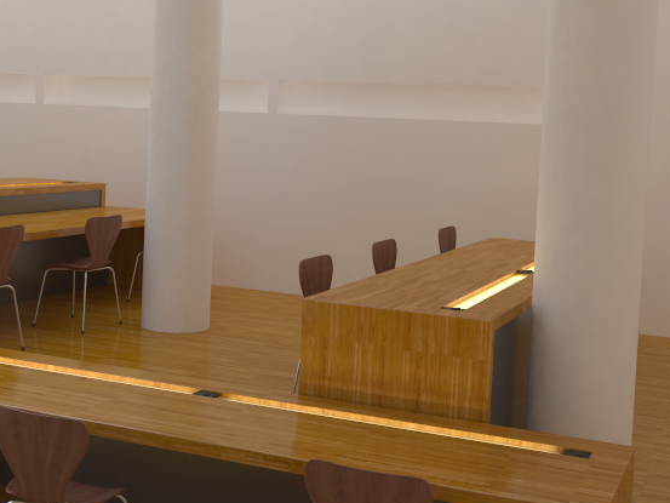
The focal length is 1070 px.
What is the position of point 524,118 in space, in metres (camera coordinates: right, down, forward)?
(1.36, -0.96, 7.76)

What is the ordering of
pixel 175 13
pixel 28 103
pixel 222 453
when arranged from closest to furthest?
pixel 222 453, pixel 175 13, pixel 28 103

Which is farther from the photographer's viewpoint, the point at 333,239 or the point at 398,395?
the point at 333,239

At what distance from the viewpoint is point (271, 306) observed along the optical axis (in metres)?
7.72

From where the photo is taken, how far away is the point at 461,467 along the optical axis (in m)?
3.49

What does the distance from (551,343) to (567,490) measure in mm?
1119

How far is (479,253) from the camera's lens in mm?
6196

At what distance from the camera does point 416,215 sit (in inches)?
311

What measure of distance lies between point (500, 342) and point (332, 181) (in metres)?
4.03

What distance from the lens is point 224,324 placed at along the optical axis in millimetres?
6925

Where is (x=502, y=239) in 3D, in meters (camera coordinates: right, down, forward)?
(1.10, -0.08, 7.14)

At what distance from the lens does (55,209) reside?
766 centimetres

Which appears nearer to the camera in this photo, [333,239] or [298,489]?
[298,489]

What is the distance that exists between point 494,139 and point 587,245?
344 centimetres

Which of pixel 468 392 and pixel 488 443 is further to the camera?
pixel 468 392

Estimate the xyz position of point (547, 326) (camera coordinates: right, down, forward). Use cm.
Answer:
(85, 30, 440)

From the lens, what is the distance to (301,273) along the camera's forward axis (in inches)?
188

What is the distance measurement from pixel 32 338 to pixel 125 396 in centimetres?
226

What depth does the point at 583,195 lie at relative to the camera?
426 centimetres

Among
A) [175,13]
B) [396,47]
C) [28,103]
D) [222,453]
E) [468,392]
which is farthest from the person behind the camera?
[28,103]

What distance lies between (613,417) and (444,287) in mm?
891

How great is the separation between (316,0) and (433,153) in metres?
1.47

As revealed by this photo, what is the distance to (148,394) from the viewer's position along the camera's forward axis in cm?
416
